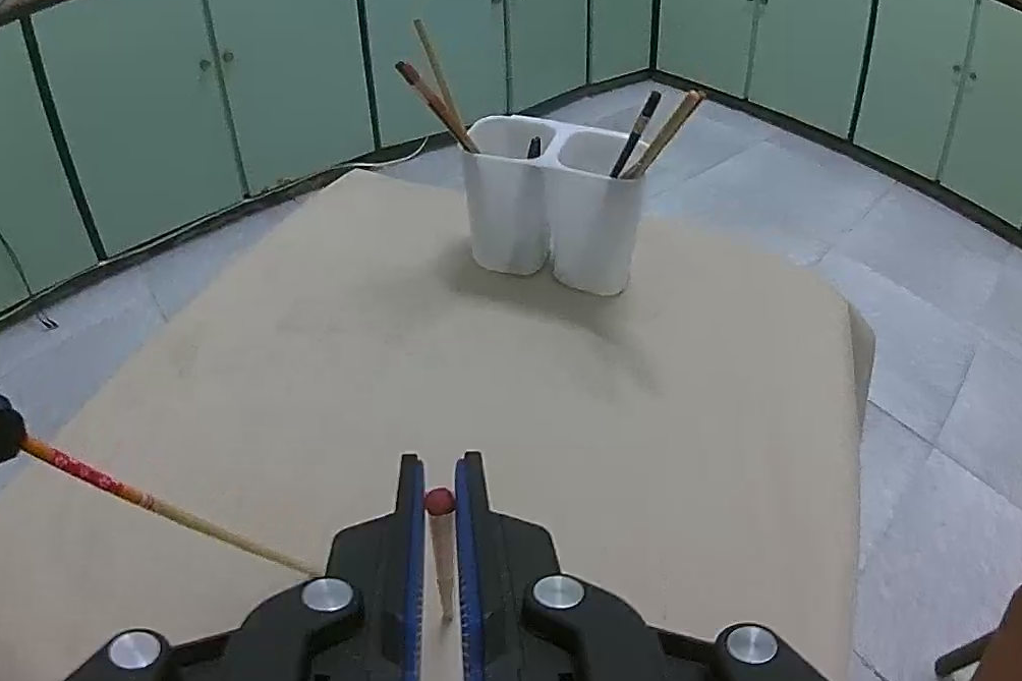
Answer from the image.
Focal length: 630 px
Prompt: 4 in wide hole, the white plastic bin at (x=592, y=209) pass or not
Response: Yes

Prompt: how far away is the beige cloth from the camera in this shot
Give it in inches.
Response: 16.2

Prompt: What's your best estimate of how long the white plastic bin at (x=592, y=209) is? Give it in inches.
Response: 5.4

